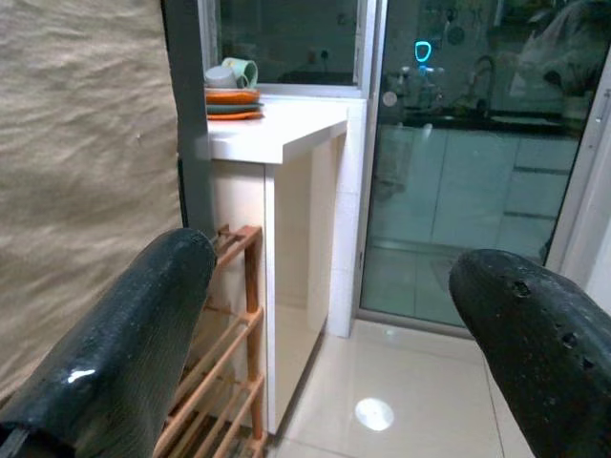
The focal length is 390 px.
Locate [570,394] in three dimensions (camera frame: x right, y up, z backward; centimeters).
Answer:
(4.5, -2.8, -6.3)

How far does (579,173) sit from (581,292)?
1213 mm

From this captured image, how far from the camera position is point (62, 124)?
31.4 cm

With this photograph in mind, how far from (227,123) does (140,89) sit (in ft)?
1.872

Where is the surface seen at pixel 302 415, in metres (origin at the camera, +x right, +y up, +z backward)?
(0.005, -0.510, -1.025)

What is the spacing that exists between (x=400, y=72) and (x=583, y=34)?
45.9 cm

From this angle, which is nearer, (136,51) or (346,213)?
(136,51)

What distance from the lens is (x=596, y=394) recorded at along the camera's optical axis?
0.194 feet

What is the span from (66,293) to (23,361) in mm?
59

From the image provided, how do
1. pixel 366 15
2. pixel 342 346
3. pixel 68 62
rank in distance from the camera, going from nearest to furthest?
1. pixel 68 62
2. pixel 366 15
3. pixel 342 346

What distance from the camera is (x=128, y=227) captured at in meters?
0.399

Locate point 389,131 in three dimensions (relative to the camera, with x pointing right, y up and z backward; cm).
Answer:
(27.4, 29.2, -117.8)

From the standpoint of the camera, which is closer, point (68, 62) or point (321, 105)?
point (68, 62)

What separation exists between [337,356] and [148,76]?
105.6cm

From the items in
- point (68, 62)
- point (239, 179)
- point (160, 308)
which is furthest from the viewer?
point (239, 179)

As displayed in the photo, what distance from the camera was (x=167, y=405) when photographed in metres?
0.075

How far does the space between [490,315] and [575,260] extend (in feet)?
4.007

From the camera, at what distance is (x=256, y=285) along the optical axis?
2.478 feet

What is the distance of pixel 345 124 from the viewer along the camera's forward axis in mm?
1028

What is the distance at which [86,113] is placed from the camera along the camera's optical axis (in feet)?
1.096

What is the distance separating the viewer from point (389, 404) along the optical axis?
3.490ft

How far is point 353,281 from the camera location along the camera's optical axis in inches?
47.92
